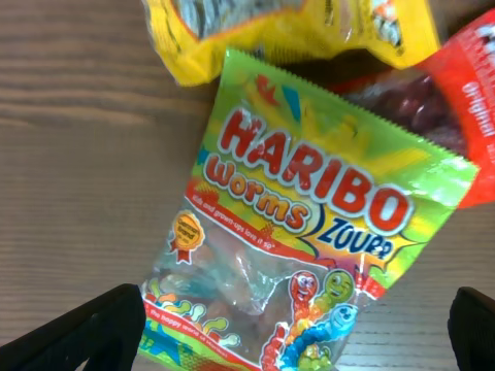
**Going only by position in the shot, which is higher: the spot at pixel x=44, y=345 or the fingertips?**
The fingertips are higher in the shot.

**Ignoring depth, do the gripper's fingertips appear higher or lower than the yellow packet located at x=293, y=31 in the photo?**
In the photo, the gripper's fingertips appear lower than the yellow packet located at x=293, y=31.

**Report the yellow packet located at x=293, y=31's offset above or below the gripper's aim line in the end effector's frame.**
Nudge it 68 mm up.

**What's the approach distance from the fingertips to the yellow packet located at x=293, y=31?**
Approximately 123 mm.

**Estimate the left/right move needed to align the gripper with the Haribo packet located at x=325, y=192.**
Maybe 17 mm to the right.

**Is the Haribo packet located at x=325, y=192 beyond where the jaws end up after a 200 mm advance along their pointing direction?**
No

